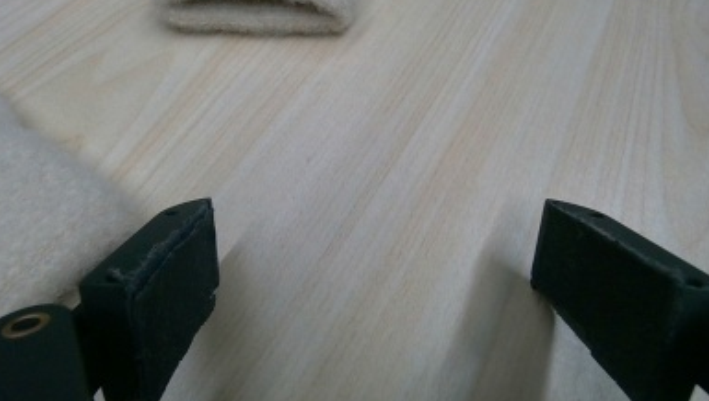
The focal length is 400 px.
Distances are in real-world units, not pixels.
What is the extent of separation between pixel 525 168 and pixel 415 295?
2.05 inches

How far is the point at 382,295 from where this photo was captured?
10.1cm

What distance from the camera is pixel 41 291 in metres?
0.090

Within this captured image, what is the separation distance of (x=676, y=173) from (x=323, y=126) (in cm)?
10.6

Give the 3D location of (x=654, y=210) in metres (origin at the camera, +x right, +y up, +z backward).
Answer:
(0.084, -0.003, -0.115)

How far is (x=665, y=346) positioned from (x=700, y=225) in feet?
0.232

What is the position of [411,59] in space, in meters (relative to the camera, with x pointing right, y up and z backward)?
(0.020, 0.049, -0.139)

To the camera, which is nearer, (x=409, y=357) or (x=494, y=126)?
(x=409, y=357)

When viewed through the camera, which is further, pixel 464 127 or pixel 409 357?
pixel 464 127

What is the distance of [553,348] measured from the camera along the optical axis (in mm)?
97

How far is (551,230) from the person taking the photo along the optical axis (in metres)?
0.085

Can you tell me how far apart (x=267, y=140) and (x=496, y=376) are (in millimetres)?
88

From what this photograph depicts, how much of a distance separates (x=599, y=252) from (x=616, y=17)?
123 mm

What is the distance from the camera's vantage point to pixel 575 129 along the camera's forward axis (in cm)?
12.7

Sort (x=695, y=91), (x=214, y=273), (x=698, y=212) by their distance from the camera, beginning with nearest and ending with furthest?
1. (x=214, y=273)
2. (x=698, y=212)
3. (x=695, y=91)

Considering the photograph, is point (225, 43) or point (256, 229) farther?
point (225, 43)

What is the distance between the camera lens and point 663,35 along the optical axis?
0.148 meters

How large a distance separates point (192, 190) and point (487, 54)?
109 millimetres

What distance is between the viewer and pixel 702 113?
5.17 inches

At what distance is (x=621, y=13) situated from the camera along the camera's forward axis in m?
0.153

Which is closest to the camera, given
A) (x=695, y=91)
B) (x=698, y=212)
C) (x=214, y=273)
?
(x=214, y=273)

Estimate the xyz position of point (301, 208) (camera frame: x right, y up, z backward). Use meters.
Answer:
(-0.015, -0.002, -0.112)

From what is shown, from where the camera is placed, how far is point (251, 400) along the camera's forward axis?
3.51 inches
